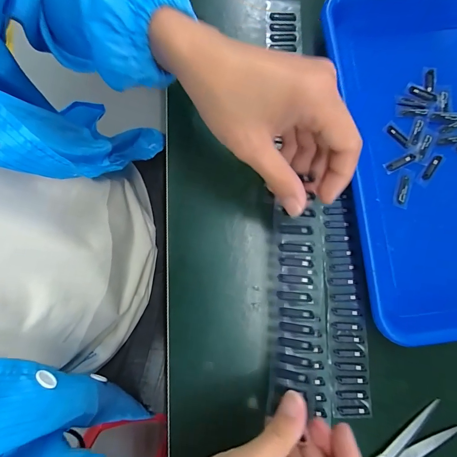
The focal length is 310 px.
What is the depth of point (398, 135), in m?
0.300
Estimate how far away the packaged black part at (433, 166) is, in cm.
29.8
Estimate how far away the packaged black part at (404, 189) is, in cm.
29.3
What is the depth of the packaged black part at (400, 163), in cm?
29.6
